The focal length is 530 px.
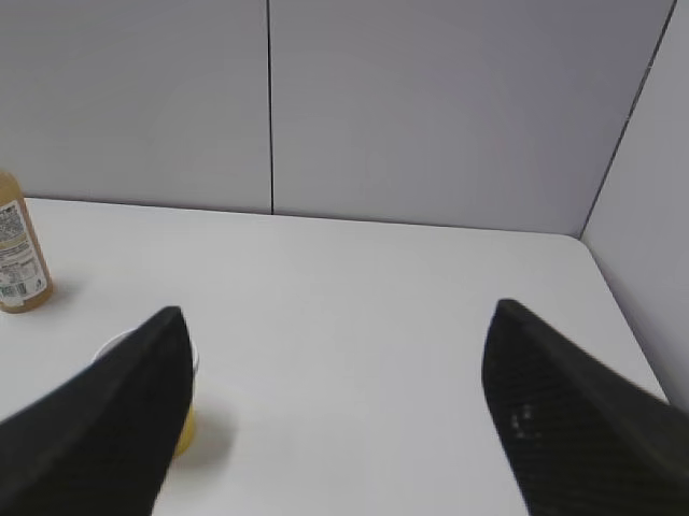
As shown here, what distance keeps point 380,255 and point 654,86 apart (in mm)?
324

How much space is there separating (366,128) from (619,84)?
26.6 cm

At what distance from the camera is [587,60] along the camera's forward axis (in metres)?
0.54

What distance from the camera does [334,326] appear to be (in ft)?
1.67

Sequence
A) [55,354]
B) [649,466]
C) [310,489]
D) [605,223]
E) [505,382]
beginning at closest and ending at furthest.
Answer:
[649,466] < [505,382] < [310,489] < [55,354] < [605,223]

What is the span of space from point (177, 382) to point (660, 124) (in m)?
0.55

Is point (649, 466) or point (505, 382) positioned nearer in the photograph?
point (649, 466)

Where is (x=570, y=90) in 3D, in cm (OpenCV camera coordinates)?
(23.4, -15.5, 55.9)

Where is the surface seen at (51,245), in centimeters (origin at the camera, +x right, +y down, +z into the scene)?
(-32.7, 0.8, 58.9)

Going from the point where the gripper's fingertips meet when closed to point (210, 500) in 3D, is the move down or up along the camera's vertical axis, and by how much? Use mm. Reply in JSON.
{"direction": "down", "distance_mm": 157}

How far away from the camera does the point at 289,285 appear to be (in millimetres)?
551

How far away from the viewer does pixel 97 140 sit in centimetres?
61.9

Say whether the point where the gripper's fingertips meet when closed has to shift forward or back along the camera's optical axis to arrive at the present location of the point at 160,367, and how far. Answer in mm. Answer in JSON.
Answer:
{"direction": "back", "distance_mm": 21}

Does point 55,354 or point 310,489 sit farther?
point 55,354

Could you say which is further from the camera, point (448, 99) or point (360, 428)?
point (448, 99)

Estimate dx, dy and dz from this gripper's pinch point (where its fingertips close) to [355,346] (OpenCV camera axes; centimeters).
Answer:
(0.9, 7.5, 36.7)

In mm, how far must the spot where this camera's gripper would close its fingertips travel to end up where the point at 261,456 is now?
317

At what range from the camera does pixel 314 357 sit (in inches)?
18.72

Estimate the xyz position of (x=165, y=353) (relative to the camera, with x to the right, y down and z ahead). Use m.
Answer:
(-0.035, 0.022, 0.102)

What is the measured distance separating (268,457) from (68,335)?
0.23m

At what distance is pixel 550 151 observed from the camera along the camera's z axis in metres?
0.60

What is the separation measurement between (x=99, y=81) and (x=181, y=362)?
1.818ft

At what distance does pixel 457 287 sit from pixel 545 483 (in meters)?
0.47

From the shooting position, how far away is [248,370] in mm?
461

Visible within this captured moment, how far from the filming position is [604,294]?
0.56 m

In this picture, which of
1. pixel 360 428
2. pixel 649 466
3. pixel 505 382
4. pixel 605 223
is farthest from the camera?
pixel 605 223

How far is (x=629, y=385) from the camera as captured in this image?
0.09 metres
